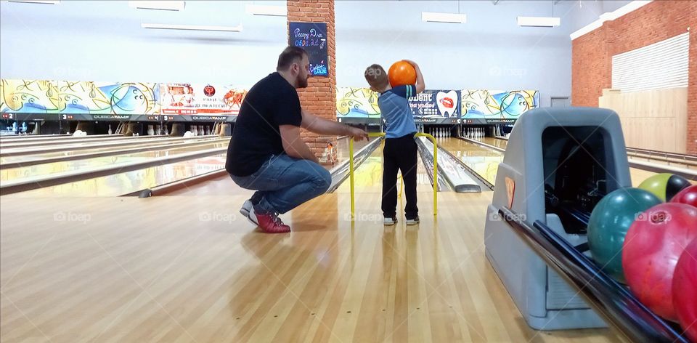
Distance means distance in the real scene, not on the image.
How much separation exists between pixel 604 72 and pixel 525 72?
1.78 meters

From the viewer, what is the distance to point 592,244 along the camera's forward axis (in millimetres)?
1018

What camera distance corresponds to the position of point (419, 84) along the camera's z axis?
2.21m

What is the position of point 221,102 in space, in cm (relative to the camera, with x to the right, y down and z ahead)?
(-284, -156, 982)

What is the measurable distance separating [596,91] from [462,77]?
282 centimetres

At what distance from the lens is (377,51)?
398 inches

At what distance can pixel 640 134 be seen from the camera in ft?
25.7

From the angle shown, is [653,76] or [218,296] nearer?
[218,296]

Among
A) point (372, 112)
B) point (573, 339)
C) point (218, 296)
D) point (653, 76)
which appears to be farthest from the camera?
point (372, 112)

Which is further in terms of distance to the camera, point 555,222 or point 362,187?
point 362,187

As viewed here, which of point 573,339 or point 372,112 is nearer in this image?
point 573,339

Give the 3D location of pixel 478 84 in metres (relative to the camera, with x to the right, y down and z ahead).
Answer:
(3.08, -2.06, 10.38)

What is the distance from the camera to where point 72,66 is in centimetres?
934

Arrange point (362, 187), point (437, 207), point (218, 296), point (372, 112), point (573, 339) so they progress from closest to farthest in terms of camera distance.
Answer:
point (573, 339)
point (218, 296)
point (437, 207)
point (362, 187)
point (372, 112)

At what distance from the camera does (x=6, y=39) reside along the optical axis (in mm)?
8969

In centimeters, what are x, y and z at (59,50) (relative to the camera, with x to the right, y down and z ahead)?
(-602, -252, 912)

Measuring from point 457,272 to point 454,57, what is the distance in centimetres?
954

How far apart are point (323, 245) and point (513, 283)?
85 cm

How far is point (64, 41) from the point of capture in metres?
9.20

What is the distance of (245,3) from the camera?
32.2 feet

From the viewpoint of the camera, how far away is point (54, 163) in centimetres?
475

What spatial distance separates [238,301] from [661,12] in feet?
28.4

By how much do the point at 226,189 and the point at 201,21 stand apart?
25.4 ft
